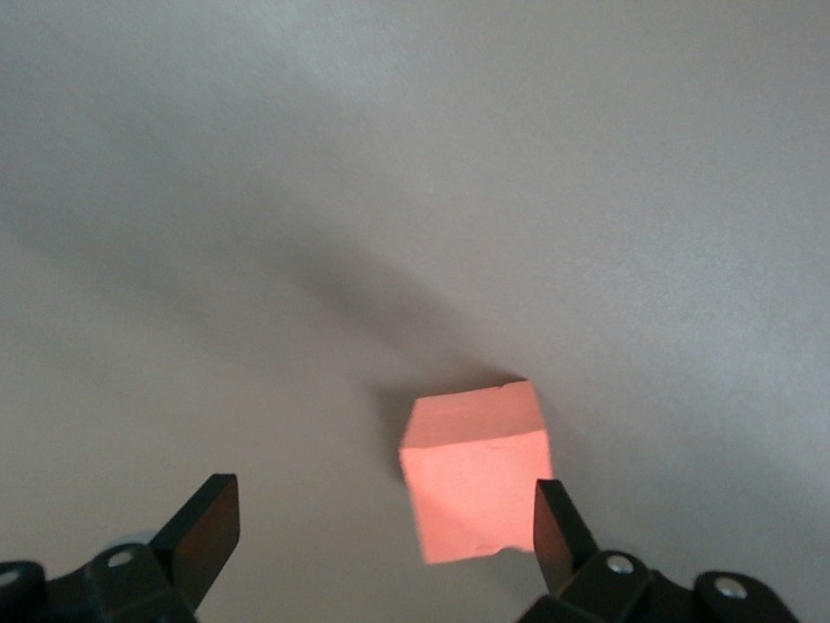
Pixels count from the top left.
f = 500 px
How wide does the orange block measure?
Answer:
6.4 centimetres.
